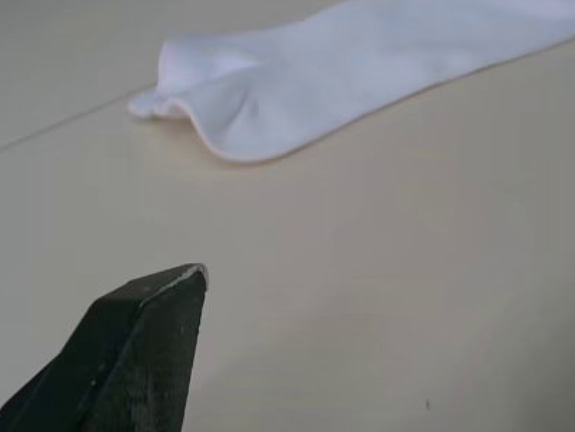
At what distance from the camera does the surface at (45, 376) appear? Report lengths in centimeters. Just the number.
6.5
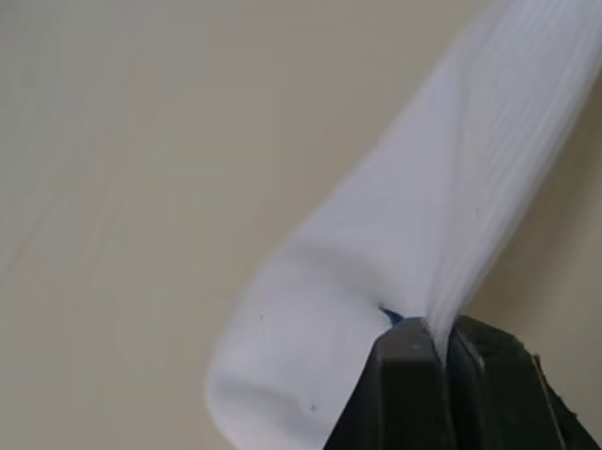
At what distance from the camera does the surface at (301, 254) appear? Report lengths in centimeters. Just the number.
15.1
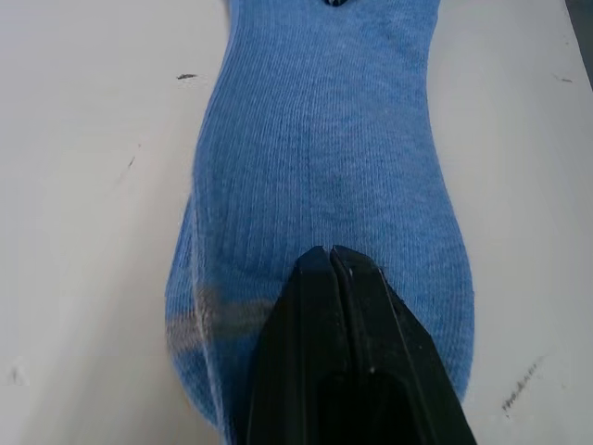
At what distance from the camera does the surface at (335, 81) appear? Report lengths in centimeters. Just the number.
12.5
